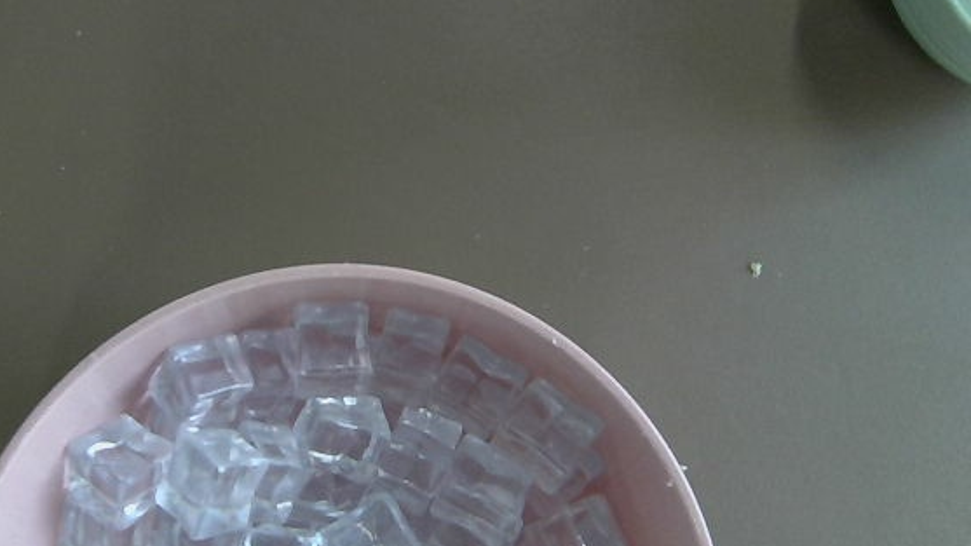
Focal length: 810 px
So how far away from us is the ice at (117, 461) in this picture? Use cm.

23.1 cm

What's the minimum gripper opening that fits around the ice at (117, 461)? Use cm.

2.7 cm

